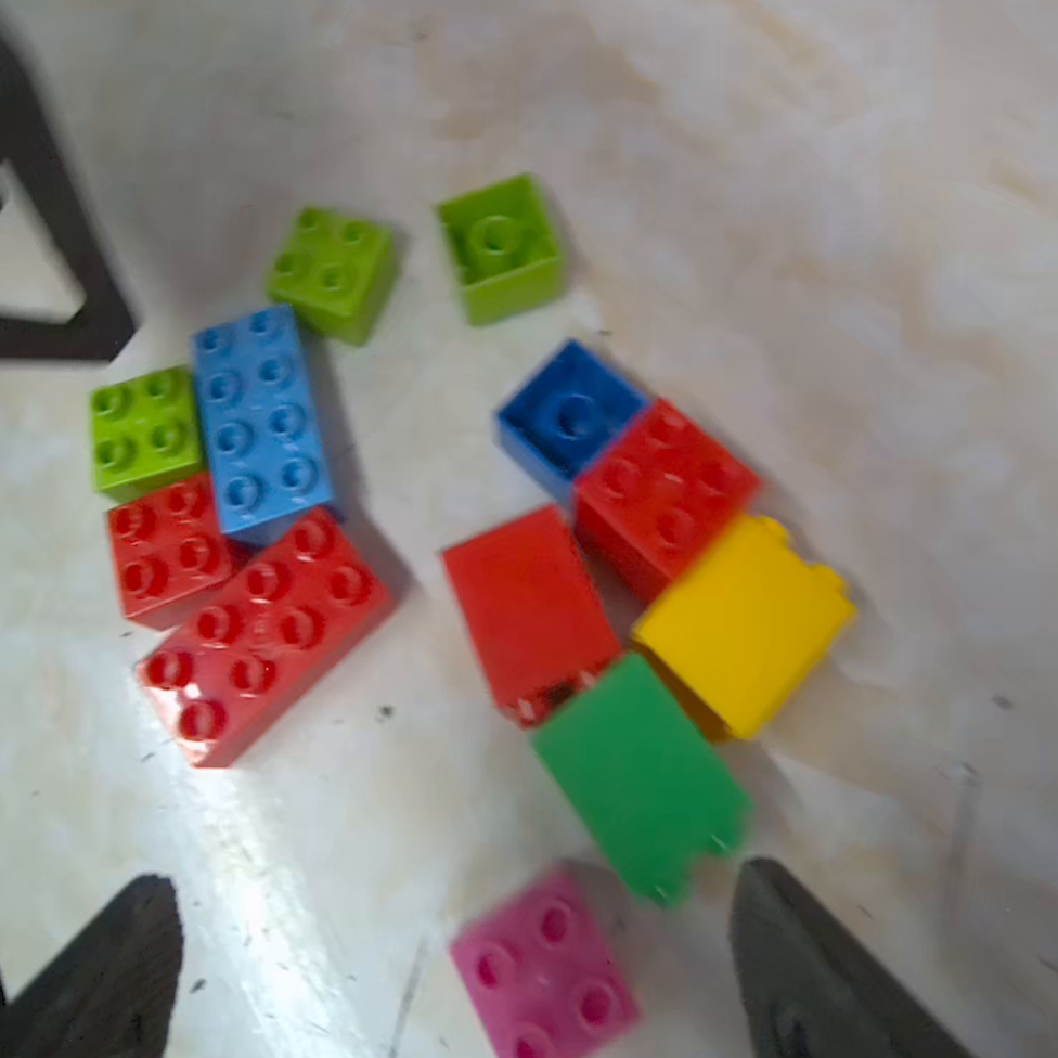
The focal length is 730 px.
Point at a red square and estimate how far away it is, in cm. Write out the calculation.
Location: (169, 549)
Edges: (116, 578), (221, 533)
Apparent size = √((221 - 116)² + (578 - 533)²) = 114 px
Real size ≈ 3.0 cm
Depth = focal length · real size / apparent size = 730 · 3.0 / 114 = 19.2 cm
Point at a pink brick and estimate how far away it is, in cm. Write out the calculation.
Location: (543, 979)
Edges: (478, 1015), (612, 948)
Apparent size = √((612 - 478)² + (1015 - 948)²) = 150 px
Real size ≈ 3.2 cm
Depth = focal length · real size / apparent size = 730 · 3.2 / 150 = 15.6 cm
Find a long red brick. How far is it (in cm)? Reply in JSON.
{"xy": [263, 633], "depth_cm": 19.3}
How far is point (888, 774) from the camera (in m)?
0.182
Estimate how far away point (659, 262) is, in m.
0.236
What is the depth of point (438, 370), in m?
0.233
